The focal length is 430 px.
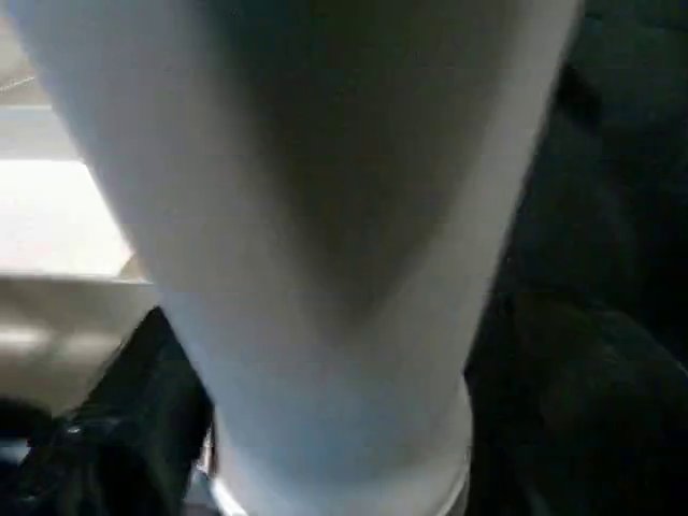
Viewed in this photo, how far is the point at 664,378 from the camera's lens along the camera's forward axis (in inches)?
2.49

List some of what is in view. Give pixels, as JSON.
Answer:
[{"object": "leg", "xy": [321, 235]}]

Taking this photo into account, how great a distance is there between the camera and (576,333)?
0.07m

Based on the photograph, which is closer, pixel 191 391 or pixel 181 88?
pixel 181 88

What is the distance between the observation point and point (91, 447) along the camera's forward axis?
5.4 cm

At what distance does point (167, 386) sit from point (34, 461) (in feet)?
0.06

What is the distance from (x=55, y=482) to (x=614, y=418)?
7.5 cm

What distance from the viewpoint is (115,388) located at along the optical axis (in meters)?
0.06

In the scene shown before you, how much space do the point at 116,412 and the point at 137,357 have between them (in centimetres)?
1.0

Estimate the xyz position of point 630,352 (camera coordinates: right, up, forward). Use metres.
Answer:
(0.046, -0.015, 0.068)

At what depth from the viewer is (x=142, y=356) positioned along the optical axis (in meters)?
0.07

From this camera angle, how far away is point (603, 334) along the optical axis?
7.2 cm

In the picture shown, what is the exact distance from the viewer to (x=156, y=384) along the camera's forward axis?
63 mm

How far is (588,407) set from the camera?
0.07 meters

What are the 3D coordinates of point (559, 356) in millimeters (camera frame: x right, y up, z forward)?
(37, -17, 72)
